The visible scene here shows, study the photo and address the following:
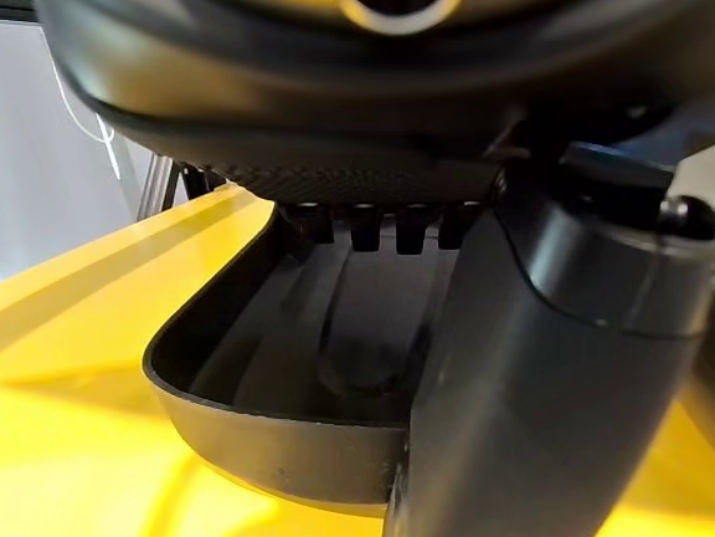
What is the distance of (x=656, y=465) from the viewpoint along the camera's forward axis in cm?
12.7

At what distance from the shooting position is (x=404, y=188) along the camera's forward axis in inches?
3.22

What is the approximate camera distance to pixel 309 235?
0.439 ft

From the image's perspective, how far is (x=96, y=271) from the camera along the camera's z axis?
0.275 metres

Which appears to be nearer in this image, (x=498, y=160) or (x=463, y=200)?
(x=498, y=160)

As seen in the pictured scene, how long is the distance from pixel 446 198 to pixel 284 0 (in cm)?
5.4

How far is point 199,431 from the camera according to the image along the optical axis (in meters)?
0.116

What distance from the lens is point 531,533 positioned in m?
0.061

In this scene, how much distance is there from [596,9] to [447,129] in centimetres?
2.2

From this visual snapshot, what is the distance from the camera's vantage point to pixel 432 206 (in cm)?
9.9

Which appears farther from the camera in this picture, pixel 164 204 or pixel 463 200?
pixel 164 204

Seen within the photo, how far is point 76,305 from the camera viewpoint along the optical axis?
23.8 centimetres

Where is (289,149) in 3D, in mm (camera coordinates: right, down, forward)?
(-11, -19, 63)

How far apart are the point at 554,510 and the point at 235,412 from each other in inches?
3.11

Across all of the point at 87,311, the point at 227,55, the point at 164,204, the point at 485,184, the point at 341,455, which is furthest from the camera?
the point at 164,204

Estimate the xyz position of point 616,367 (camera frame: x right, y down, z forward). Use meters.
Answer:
(0.035, 0.013, 0.048)

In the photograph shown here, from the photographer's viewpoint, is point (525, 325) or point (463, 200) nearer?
point (525, 325)

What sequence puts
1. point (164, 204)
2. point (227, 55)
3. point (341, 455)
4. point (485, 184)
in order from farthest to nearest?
point (164, 204)
point (341, 455)
point (485, 184)
point (227, 55)

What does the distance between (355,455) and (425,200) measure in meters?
0.068

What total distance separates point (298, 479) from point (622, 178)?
0.109 m

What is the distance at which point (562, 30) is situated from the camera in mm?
42

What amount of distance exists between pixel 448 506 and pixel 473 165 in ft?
0.202

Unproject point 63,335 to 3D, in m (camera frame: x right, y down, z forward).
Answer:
(-0.153, 0.035, 0.213)
